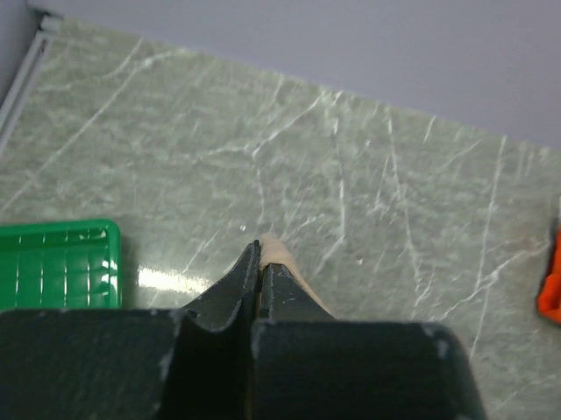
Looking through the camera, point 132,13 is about 19.7 in away.
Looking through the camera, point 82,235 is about 15.4 in away.
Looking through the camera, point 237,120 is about 20.6 in away.
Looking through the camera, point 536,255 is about 22.5 in away.
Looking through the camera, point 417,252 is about 20.7 in away.
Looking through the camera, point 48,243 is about 15.7 in away.
